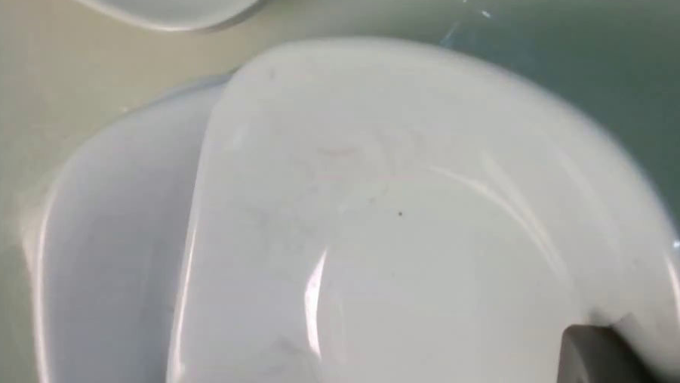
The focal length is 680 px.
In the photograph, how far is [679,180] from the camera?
0.198 metres

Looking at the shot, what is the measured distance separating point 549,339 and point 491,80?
49 millimetres

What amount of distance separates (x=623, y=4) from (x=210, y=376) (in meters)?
0.154

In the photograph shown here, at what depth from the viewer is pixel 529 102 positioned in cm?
10.8

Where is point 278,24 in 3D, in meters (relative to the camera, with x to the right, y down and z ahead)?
(-0.019, -0.051, 0.210)

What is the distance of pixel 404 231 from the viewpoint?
0.136 meters

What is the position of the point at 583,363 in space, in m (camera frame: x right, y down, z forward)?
(0.037, 0.026, 0.102)

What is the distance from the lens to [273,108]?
0.137m

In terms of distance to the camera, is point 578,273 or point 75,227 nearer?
point 578,273

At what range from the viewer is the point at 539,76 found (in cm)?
20.2

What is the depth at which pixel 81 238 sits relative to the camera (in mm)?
164

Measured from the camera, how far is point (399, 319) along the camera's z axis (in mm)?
141

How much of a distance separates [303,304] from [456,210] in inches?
1.74

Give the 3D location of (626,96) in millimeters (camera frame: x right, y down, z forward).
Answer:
(85, -28, 199)

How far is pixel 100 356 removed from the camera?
166 mm

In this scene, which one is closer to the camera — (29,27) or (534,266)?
(534,266)

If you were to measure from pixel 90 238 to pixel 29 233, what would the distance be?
76 millimetres

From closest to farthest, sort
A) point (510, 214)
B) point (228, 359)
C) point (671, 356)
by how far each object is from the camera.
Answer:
1. point (671, 356)
2. point (510, 214)
3. point (228, 359)

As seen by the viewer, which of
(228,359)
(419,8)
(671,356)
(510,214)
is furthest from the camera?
(419,8)

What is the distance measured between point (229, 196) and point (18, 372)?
12.9 centimetres

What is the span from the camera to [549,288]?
120mm

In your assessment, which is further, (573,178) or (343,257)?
(343,257)
